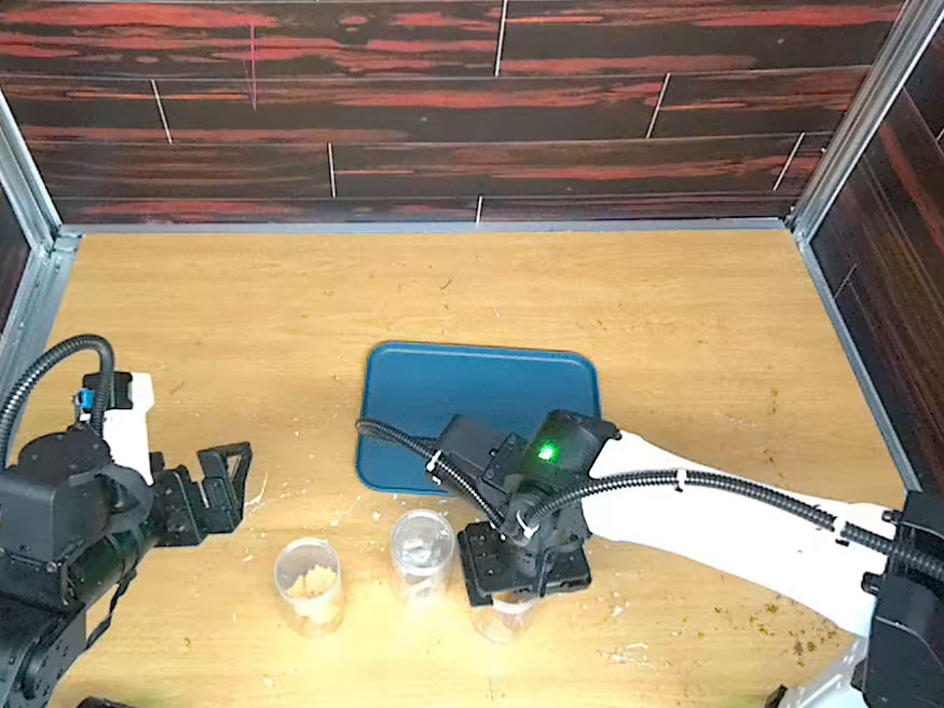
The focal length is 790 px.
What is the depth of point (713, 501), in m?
0.500
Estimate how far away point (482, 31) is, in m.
0.976
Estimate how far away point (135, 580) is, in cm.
59.8
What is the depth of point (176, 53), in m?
1.009
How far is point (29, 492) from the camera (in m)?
0.482
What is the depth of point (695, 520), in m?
0.498
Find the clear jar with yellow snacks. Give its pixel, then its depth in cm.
(308, 569), 81.9 cm
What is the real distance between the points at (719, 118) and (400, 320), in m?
0.521
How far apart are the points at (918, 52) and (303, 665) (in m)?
1.039
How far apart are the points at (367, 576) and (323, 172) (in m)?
0.575
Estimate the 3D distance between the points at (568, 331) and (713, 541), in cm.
62.2
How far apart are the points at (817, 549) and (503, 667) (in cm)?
45.6
